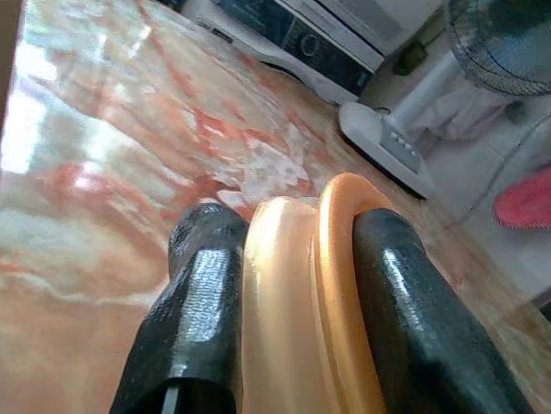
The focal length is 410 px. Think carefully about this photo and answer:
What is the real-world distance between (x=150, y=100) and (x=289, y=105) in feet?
1.187

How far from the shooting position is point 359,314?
7.4 centimetres

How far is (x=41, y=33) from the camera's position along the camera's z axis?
359mm

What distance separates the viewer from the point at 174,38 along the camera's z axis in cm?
58.2

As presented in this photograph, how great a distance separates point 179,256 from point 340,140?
0.707 metres

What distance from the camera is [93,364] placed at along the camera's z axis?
173 millimetres

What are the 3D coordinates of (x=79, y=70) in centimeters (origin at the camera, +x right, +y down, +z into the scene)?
(-17.2, -11.9, 35.3)

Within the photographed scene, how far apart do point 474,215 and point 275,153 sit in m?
0.713

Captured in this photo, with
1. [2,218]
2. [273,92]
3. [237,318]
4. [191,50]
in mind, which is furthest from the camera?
[273,92]

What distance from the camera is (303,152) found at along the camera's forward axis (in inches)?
22.30

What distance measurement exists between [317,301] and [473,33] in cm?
80.1

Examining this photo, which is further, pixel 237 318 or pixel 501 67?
pixel 501 67

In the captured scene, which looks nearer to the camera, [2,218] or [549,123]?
[2,218]

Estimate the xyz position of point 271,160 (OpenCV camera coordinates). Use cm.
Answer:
(-0.5, -5.3, 47.3)

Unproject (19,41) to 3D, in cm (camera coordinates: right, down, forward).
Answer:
(-20.9, -13.5, 32.8)

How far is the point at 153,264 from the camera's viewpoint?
0.240 metres

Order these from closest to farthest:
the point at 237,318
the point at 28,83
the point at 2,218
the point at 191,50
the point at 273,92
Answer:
the point at 237,318
the point at 2,218
the point at 28,83
the point at 191,50
the point at 273,92

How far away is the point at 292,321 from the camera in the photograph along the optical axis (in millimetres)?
71

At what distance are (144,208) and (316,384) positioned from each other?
0.752 ft

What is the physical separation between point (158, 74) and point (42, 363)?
36.5cm

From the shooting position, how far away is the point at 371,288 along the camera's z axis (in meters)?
0.073

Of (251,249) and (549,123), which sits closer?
(251,249)

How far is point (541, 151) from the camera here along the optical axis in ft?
2.978
